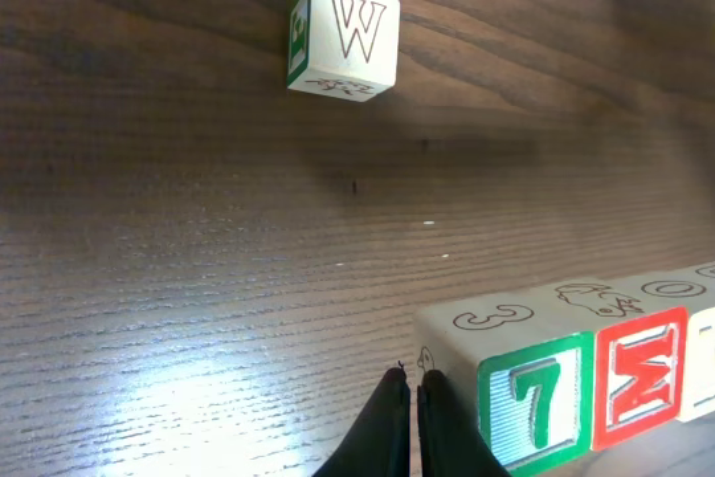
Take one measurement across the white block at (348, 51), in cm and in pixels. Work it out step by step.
True span ≈ 3.7 cm
Opposite edges: (289, 51), (396, 51)
Span in the image = 396 - 289 = 107 px
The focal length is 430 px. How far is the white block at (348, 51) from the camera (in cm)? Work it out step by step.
Distance = focal length × true span / span in the image = 430 × 3.7 / 107 = 14.9 cm
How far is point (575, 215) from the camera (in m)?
0.244
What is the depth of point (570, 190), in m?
0.240
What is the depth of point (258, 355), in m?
0.163
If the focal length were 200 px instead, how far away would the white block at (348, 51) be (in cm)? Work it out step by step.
Distance = focal length × true span / span in the image = 200 × 3.7 / 107 = 6.9 cm
